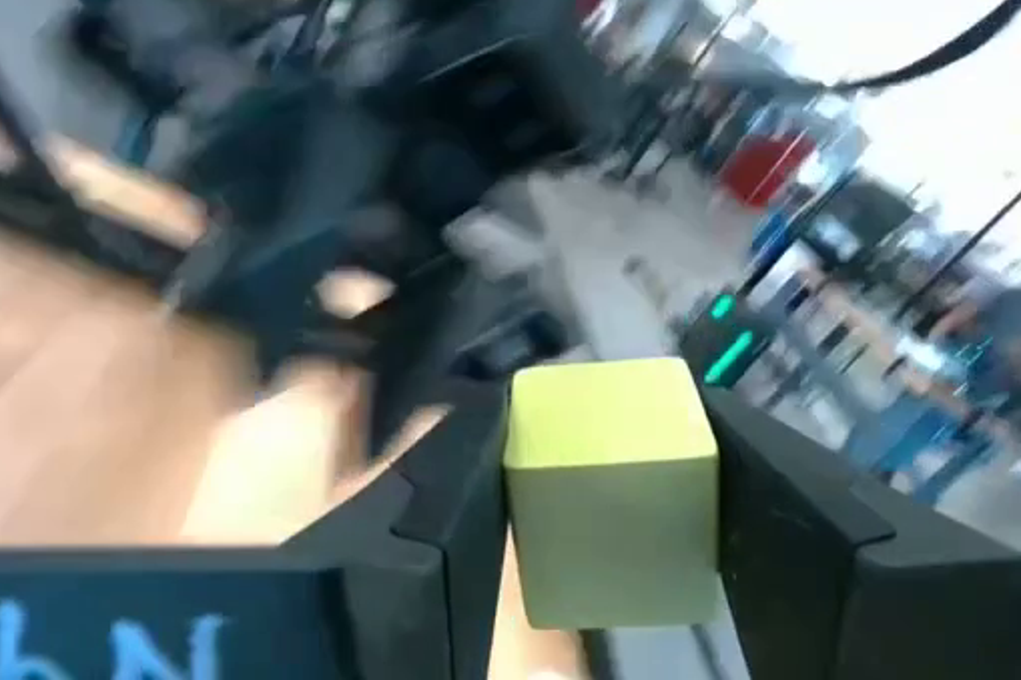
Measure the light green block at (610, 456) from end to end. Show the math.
Actual size ≈ 3.9 cm
Edges: (606, 363), (618, 624)
Apparent size = √((618 - 606)² + (624 - 363)²) = 261 px
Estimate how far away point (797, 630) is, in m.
0.07
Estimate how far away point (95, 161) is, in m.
0.72
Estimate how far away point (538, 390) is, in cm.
10.4
